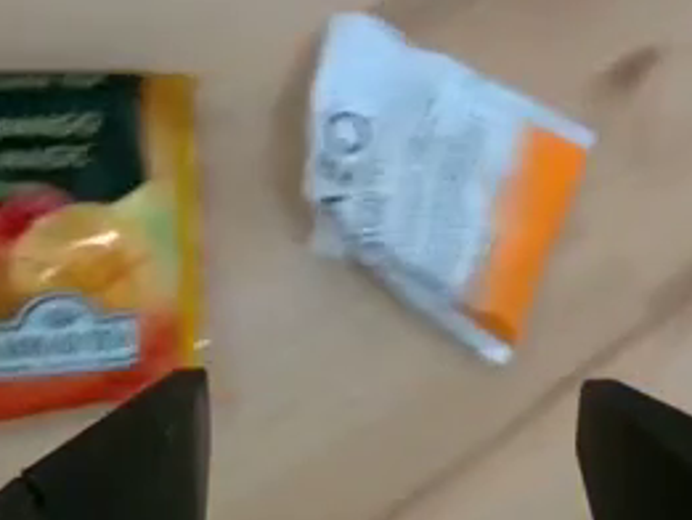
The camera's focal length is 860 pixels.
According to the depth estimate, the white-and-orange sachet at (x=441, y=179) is 26.1 cm from the camera.
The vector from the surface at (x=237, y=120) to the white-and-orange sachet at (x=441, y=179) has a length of 6.4 cm.
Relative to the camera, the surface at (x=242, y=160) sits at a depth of 26.0 cm.
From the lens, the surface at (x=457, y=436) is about 30.1 cm away.
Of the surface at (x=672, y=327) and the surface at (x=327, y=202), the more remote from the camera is the surface at (x=672, y=327).
